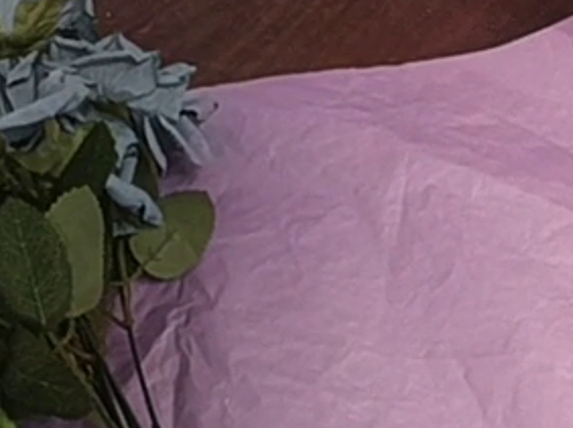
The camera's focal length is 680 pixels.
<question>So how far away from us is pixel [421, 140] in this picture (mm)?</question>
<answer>333 mm</answer>
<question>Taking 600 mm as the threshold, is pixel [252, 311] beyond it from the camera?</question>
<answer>nope</answer>
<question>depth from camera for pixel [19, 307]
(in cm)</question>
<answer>22.9 cm</answer>
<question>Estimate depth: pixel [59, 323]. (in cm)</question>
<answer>23.3 cm</answer>
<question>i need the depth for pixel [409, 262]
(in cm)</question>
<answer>29.2 cm</answer>
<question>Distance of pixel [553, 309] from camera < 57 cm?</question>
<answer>yep</answer>
